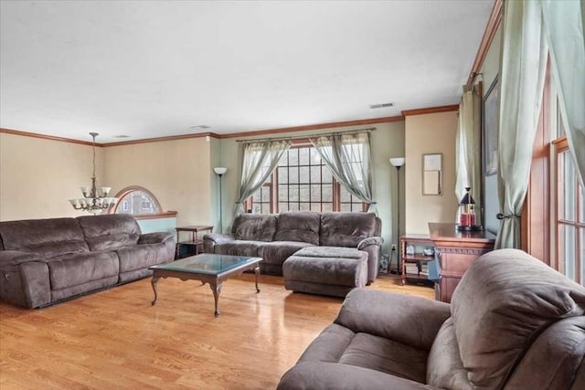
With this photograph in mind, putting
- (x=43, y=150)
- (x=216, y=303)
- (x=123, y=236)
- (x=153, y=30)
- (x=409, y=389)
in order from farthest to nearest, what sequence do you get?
1. (x=43, y=150)
2. (x=123, y=236)
3. (x=216, y=303)
4. (x=153, y=30)
5. (x=409, y=389)

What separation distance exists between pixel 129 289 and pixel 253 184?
2.75 meters

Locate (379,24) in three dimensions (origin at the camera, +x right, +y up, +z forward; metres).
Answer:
(0.65, 1.28, 2.30)

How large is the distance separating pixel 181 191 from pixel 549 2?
6.24 metres

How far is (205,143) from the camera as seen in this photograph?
6137mm

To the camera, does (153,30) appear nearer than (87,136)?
Yes

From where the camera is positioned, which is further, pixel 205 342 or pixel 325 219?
pixel 325 219

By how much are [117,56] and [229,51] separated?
40.5 inches

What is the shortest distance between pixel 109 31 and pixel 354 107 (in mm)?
3110

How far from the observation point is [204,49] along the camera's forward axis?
264 centimetres

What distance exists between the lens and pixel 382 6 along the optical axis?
208 centimetres

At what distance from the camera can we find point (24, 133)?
226 inches

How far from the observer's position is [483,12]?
215cm

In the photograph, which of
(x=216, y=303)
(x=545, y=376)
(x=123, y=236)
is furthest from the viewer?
(x=123, y=236)

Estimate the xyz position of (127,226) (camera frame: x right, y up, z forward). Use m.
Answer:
(-2.77, -0.54, 5.13)

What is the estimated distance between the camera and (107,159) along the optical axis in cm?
723

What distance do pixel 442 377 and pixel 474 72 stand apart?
3.00 metres

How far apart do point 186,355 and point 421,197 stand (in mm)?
3729

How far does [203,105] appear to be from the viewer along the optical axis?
14.0ft

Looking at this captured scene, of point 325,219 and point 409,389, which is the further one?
point 325,219

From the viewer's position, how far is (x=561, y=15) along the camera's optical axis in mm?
991

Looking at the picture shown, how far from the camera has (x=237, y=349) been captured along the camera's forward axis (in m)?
2.46

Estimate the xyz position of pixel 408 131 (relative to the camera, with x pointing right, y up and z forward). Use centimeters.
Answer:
(175, 96, 464)
